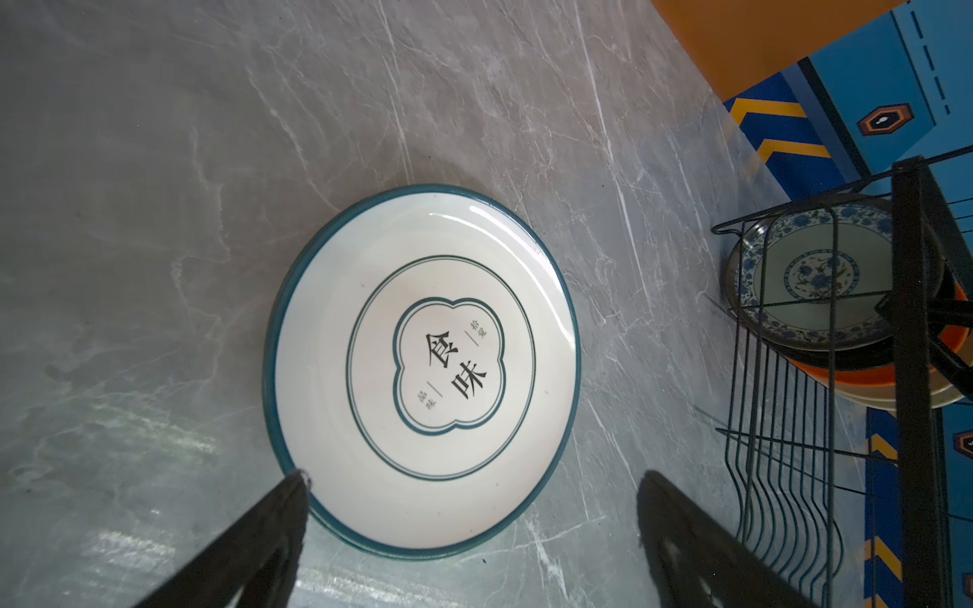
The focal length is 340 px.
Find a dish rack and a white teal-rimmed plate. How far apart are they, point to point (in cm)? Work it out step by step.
Dish rack: pixel (775, 526), depth: about 41.5 cm
White teal-rimmed plate: pixel (423, 349), depth: about 18.8 cm
Difference across the image: about 46.0 cm
Depth difference = 41.5 - 18.8 = 22.7 cm
Distance = sqrt(difference across the image^2 + depth difference^2) = sqrt(46.0^2 + 22.7^2) = 51.3 cm
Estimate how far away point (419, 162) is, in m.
0.231
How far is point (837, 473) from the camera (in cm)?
52.1
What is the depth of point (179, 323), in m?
0.162
